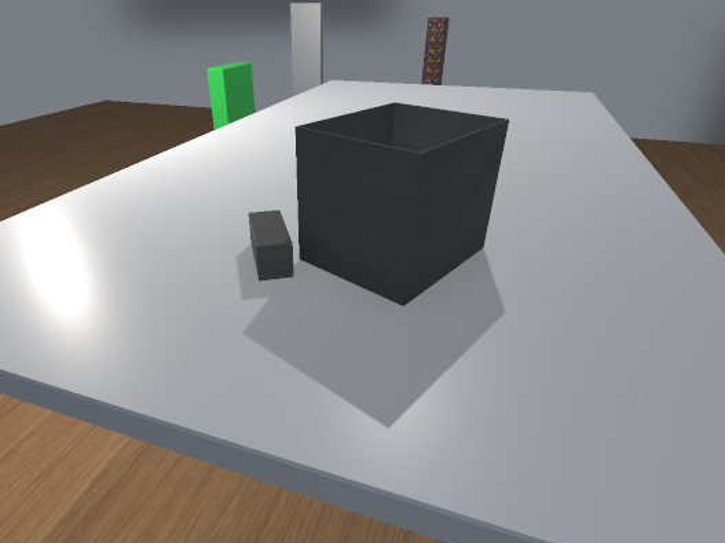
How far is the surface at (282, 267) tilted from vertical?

around 0°

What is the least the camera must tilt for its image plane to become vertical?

around 30°

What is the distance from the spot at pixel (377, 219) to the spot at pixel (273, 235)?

around 12 centimetres

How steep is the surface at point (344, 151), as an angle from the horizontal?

around 90°

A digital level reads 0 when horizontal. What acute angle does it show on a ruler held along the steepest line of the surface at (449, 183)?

around 90°

